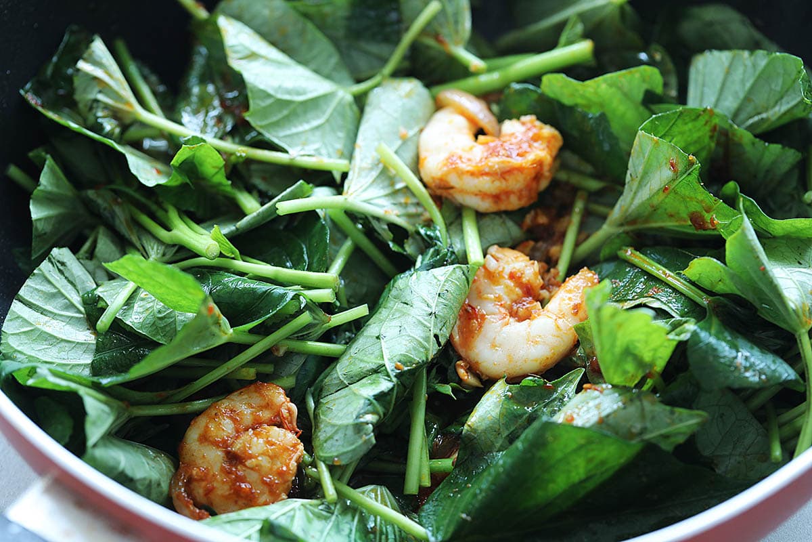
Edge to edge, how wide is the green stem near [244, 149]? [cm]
0.4 cm
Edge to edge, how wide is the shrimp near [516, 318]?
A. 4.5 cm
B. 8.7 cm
A
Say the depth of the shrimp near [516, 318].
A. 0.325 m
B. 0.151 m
A
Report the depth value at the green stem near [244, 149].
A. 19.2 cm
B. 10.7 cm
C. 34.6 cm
C
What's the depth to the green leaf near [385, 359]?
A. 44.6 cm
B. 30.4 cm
B
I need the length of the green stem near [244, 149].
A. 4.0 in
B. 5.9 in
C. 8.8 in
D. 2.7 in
D
